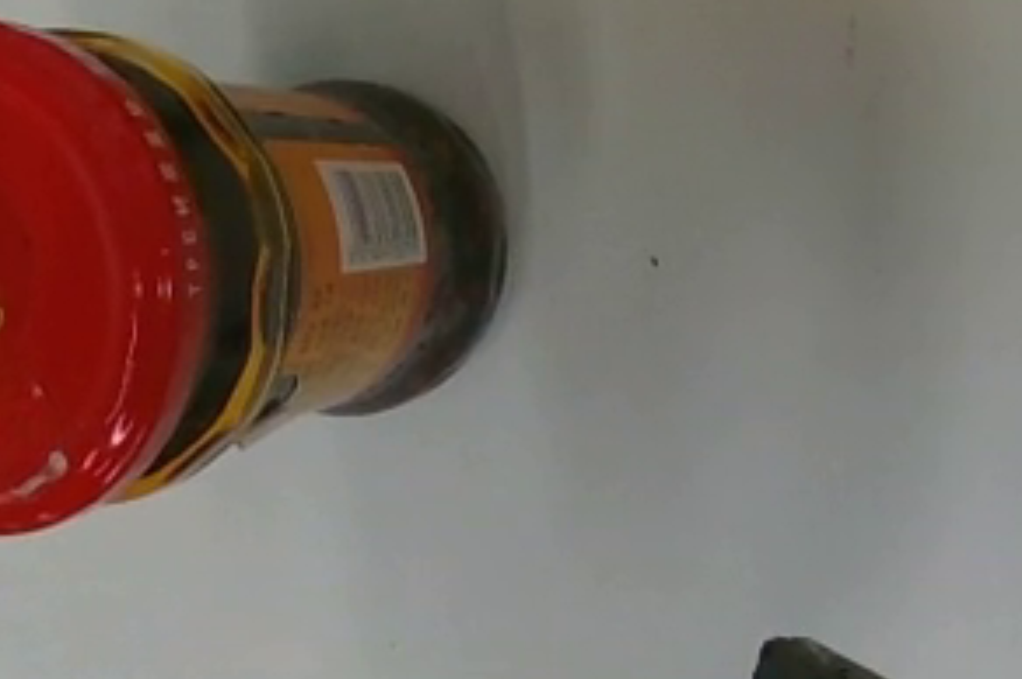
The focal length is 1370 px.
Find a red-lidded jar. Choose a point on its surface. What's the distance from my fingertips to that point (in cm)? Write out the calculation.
Where the fingertips would meet: at (354, 665), depth: about 14.9 cm
Red-lidded jar: at (75, 264), depth: about 16.4 cm
Forward = object depth - fingertip depth = 16.4 - 14.9 = 1.5 cm
Right of the fingertips: about -3.4 cm
Down from the fingertips: about -4.6 cm
Total distance = sqrt(forward^2 + right^2 + down^2) = sqrt(1.5^2 + (-3.4)^2 + (-4.6)^2) = 5.9 cm
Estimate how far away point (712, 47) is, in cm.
25.6
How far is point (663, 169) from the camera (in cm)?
26.4
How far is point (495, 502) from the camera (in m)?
0.292
